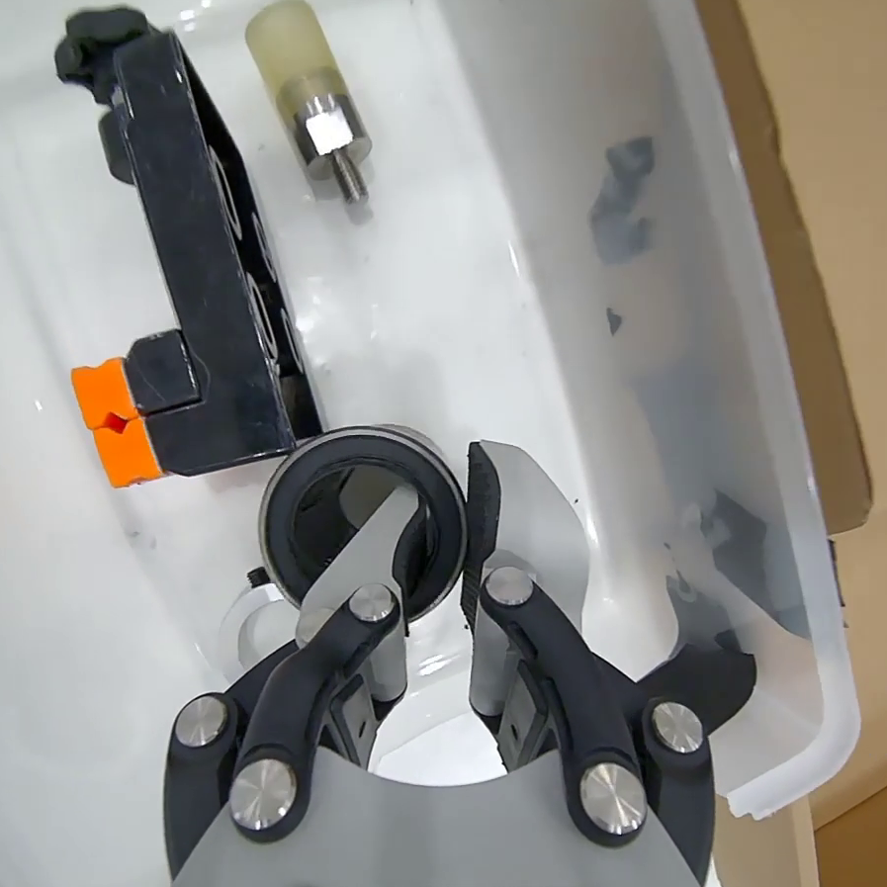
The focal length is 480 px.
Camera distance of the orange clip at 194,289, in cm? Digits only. 11.4
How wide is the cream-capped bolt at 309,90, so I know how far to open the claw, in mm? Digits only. 25
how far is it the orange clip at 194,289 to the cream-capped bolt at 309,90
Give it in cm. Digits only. 9.2
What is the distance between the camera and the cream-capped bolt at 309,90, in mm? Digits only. 150
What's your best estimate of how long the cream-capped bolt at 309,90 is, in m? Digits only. 0.066
